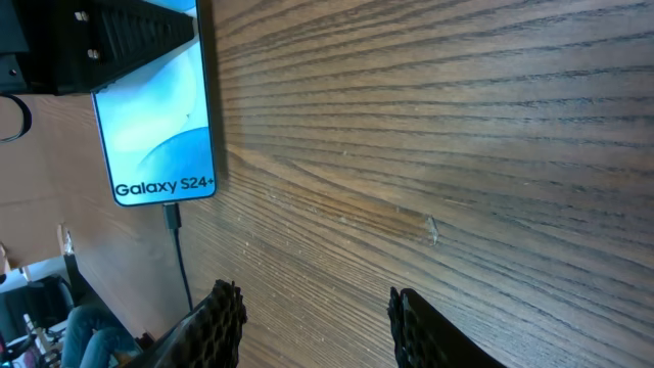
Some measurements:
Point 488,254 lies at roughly 15.3 cm from the camera.
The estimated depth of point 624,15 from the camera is 10.7 cm.
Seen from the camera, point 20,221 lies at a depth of 71.6 cm.
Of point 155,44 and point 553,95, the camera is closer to point 553,95.
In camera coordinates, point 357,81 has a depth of 17.6 cm.
